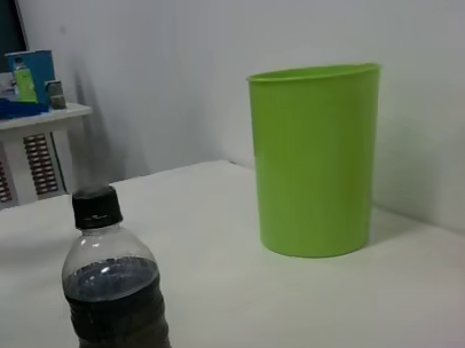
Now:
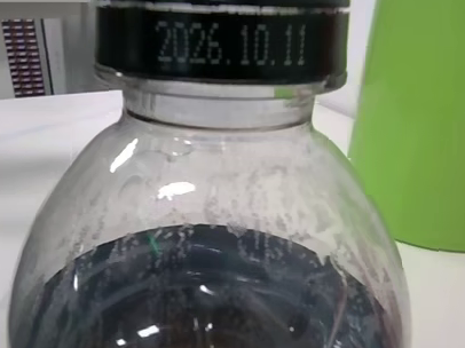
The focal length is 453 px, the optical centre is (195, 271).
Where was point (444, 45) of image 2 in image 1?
[283, 146]
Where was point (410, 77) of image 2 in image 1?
[273, 163]
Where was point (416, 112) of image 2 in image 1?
[280, 182]
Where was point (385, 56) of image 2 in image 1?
[260, 153]
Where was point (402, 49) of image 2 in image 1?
[266, 150]
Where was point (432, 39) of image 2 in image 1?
[277, 144]
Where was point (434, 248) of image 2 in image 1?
[313, 258]
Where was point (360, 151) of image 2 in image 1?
[261, 206]
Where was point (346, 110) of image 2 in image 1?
hidden
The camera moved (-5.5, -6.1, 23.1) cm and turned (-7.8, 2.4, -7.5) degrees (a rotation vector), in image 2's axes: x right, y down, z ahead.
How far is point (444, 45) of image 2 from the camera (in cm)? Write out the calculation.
In image 1: (283, 146)
Lens distortion: too large to triangulate
Estimated depth ~ 28.9 cm
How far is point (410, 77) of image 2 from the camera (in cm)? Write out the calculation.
In image 1: (273, 163)
Lens distortion: small
Corrected for the turn = (273, 163) rotated by (7.8, -2.4, 7.5) degrees = (274, 107)
Shift in x = 274 - 410 = -136 px
Pixels from centre = 274 - 195 = 79 px
Depth = (focal length * move right - pixels from centre * move ahead) / shift = (453 * (-5.5) - 79 * 23.1) / (-136) = (-2491.5 - 1824.9) / (-136) = -4316.4 / (-136) = 31.7 cm
